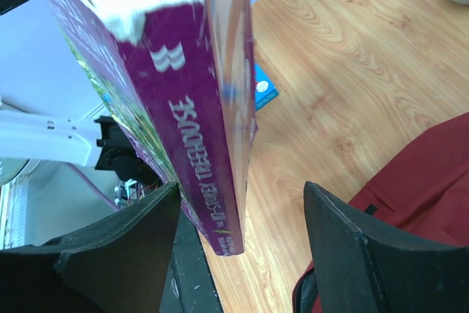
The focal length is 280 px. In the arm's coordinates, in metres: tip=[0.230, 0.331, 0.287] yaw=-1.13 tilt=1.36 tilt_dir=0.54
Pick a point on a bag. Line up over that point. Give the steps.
Bag: pixel (442, 192)
Where the gripper would land: (326, 251)
Error right in the picture: about 0.137 m
Error up in the picture: about 0.045 m
Picture right, in the arm's axes = (cos(yaw), sin(yaw)) = (cos(-1.13), sin(-1.13)) = (0.427, -0.904)
Picture up, in the arm's axes = (-sin(yaw), cos(yaw)) = (0.904, 0.427)
Move = error right * picture right + error up * picture up = 0.137 * (0.427, -0.904) + 0.045 * (0.904, 0.427) = (0.099, -0.105) m
New position = tip + move = (0.230, 0.331) + (0.099, -0.105) = (0.329, 0.226) m
Length of the move = sqrt(0.099^2 + (-0.105)^2) = 0.144 m
Lined up already (within 0.02 m)? 0.144 >= 0.02, so no
